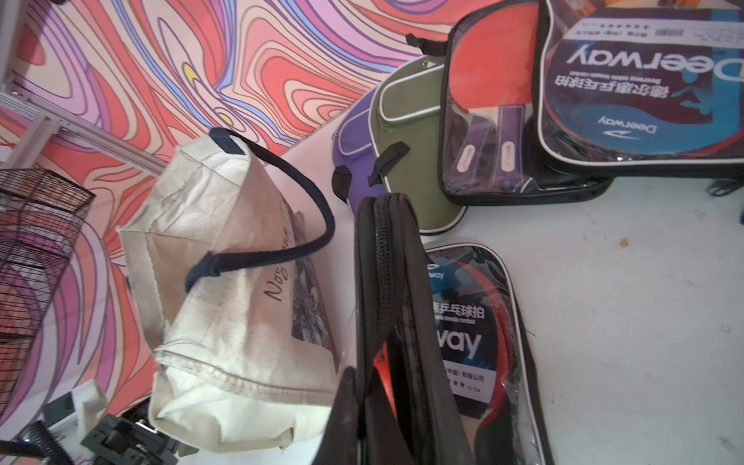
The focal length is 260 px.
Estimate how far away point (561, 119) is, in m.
0.247
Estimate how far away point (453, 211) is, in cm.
32.5
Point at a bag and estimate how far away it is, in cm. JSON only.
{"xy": [238, 340], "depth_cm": 23.0}
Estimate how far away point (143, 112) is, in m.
0.598
